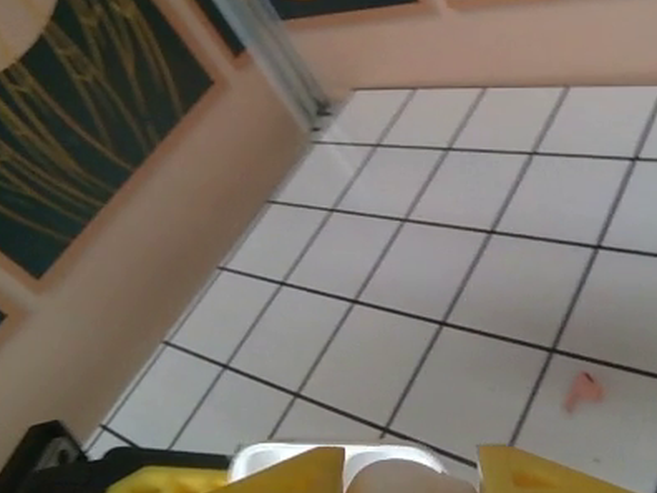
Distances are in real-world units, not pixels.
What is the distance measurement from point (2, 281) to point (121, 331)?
0.14 metres

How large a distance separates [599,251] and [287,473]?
0.48m

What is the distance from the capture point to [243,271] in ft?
2.40

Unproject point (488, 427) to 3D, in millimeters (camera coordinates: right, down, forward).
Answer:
(115, 130, 461)

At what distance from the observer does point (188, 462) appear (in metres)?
0.20

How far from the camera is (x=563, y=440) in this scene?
1.400 ft

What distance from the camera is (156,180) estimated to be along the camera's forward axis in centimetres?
78.1

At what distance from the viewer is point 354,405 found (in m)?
0.54

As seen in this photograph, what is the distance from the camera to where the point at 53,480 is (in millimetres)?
199

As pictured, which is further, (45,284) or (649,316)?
(45,284)

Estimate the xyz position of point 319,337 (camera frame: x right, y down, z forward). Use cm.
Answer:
(-0.7, 8.3, 60.5)

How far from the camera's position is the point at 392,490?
0.270 feet

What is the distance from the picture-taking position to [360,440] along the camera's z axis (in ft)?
1.67

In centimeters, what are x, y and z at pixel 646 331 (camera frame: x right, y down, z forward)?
(22.6, 6.0, 44.4)

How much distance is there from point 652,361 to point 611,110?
278mm

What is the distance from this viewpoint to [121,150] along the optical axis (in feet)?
2.45

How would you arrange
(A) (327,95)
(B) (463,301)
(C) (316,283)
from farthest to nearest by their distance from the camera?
(A) (327,95)
(C) (316,283)
(B) (463,301)

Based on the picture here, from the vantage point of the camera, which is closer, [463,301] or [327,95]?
[463,301]

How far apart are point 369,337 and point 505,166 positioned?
0.21 meters

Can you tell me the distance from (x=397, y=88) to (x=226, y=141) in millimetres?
225

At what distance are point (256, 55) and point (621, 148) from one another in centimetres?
48.5

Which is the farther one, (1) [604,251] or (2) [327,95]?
(2) [327,95]

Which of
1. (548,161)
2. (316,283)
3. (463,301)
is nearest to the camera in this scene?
(463,301)
